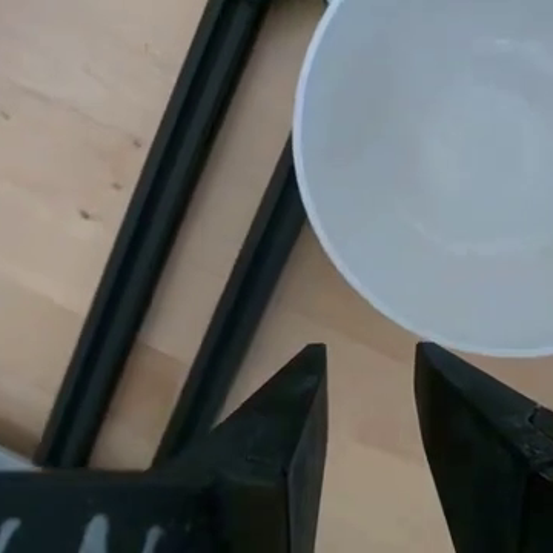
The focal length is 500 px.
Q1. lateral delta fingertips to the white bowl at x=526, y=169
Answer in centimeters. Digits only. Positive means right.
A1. 7.9

